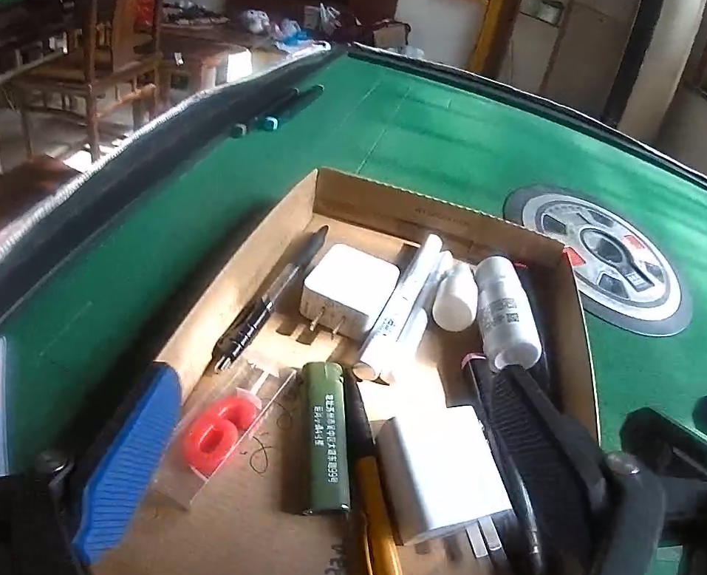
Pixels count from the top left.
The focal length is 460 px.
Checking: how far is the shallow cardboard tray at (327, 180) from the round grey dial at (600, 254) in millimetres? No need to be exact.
around 275 mm
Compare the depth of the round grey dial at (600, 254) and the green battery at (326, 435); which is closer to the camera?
the green battery
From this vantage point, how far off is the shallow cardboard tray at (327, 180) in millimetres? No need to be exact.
around 335 mm
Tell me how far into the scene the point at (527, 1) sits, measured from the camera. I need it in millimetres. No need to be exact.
around 1898 mm
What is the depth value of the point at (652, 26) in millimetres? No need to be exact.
around 1505 mm
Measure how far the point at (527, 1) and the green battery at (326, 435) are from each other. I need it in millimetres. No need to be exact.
around 2472 mm
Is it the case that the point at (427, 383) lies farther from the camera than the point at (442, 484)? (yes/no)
yes
